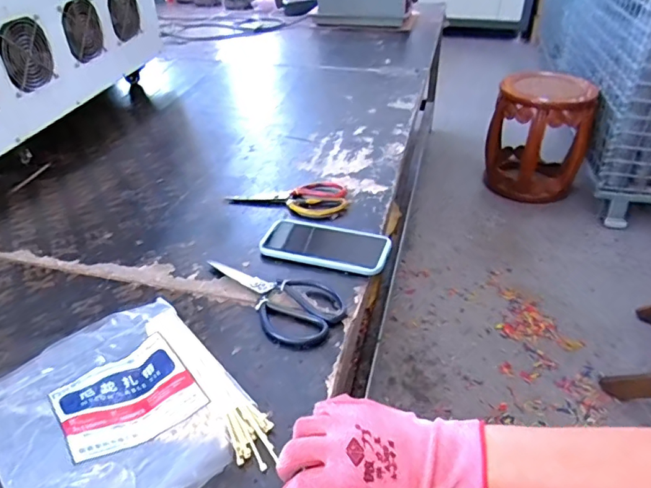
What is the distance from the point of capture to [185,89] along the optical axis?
125.7 cm

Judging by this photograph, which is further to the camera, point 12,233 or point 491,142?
point 491,142

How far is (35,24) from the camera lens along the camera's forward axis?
856 mm

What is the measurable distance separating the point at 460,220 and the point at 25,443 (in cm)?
143.9

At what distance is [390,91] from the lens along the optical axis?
1130mm

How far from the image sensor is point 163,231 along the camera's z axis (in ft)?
2.360

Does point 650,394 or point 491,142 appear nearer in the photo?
point 650,394

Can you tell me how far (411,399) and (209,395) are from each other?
73.1 centimetres

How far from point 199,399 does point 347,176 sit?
19.35 inches

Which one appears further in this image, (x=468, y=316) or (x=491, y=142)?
(x=491, y=142)

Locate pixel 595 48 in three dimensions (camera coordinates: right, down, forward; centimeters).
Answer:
(91.2, -66.1, 165.5)

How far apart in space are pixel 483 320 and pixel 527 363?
157 millimetres

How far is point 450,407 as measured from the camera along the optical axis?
3.553 feet

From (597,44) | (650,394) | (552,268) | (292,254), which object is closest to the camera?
(292,254)

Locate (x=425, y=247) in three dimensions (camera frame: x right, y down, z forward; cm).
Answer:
(30.9, 1.1, 151.9)

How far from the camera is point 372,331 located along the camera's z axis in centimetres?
106.1

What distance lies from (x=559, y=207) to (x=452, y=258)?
0.498 m

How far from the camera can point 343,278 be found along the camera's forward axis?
61.3 cm

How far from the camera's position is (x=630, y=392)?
106.6cm

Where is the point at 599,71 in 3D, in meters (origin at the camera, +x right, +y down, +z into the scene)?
(0.894, -0.563, 1.596)

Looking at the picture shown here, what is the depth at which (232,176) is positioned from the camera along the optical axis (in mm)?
853

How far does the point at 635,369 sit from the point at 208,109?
1.191m

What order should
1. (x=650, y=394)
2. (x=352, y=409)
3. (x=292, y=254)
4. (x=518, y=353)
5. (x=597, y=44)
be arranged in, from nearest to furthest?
(x=352, y=409) → (x=292, y=254) → (x=650, y=394) → (x=518, y=353) → (x=597, y=44)
